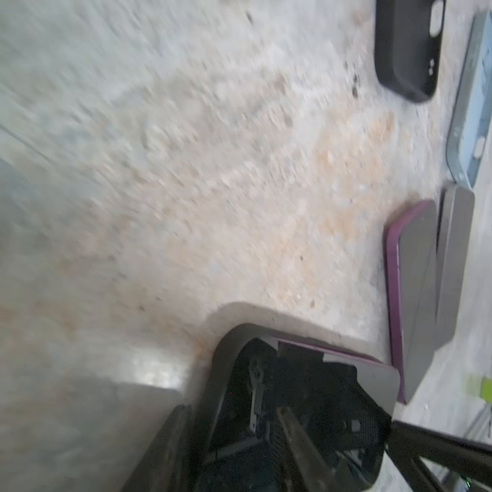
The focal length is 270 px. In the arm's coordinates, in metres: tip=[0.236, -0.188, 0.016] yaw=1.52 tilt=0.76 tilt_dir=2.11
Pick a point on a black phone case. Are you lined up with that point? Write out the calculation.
Black phone case: pixel (223, 362)
Going straight down, the gripper lands at: (226, 418)
Gap right in the picture ≈ 0.002 m
Gap up in the picture ≈ 0.017 m
Picture right, in the arm's axes = (cos(yaw), sin(yaw)) = (cos(1.52), sin(1.52)) = (0.051, 0.999)
Picture up, in the arm's axes = (-sin(yaw), cos(yaw)) = (-0.999, 0.051)
Move = gap right · picture right + gap up · picture up = 0.002 · (0.051, 0.999) + 0.017 · (-0.999, 0.051) = (-0.017, 0.003) m
Goal = tip + move = (0.236, -0.188) + (-0.017, 0.003) = (0.219, -0.185) m
Length of the move = √((-0.017)² + 0.003²) = 0.017 m
Lined up (within 0.02 m)? 0.017 < 0.02, so yes
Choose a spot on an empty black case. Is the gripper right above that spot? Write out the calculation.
Empty black case: pixel (407, 46)
Going straight down, the gripper lands at: (226, 418)
Gap right in the picture ≈ 0.143 m
Gap up in the picture ≈ 0.170 m
Picture right, in the arm's axes = (cos(yaw), sin(yaw)) = (cos(1.52), sin(1.52)) = (0.051, 0.999)
Picture up, in the arm's axes = (-sin(yaw), cos(yaw)) = (-0.999, 0.051)
Move = gap right · picture right + gap up · picture up = 0.143 · (0.051, 0.999) + 0.170 · (-0.999, 0.051) = (-0.163, 0.152) m
Goal = tip + move = (0.236, -0.188) + (-0.163, 0.152) = (0.073, -0.036) m
Length of the move = √((-0.163)² + 0.152²) = 0.223 m
Lined up (within 0.02 m)? 0.223 ≥ 0.02, so no
